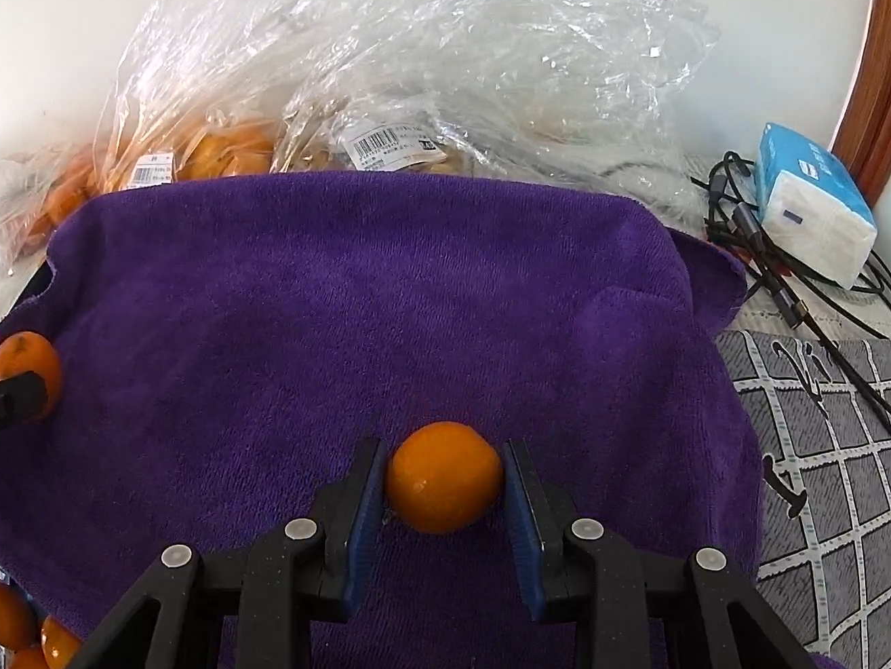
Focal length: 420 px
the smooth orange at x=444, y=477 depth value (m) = 0.100
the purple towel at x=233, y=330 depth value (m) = 0.166
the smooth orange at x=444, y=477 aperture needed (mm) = 30
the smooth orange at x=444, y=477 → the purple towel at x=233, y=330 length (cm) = 11.9
